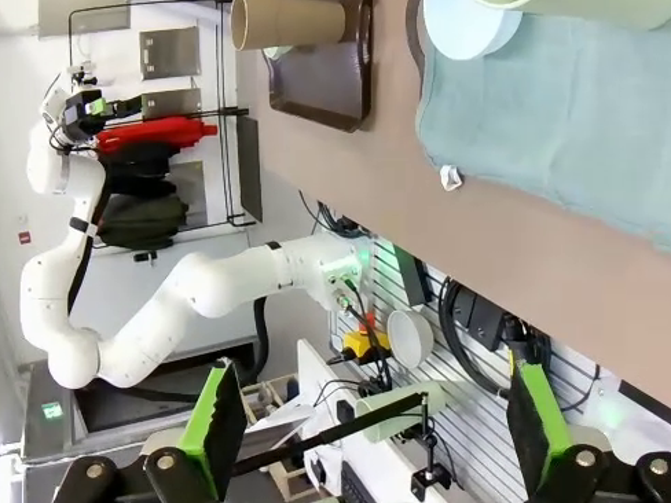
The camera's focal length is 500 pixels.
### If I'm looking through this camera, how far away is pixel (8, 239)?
138.4 in.

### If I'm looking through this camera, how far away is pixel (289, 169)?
40.1 in.

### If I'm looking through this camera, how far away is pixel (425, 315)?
36.4 in.

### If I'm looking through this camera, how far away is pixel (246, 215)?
181.8 in.

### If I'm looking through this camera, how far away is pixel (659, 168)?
12.3 in.

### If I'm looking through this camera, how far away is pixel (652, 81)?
12.0 in.

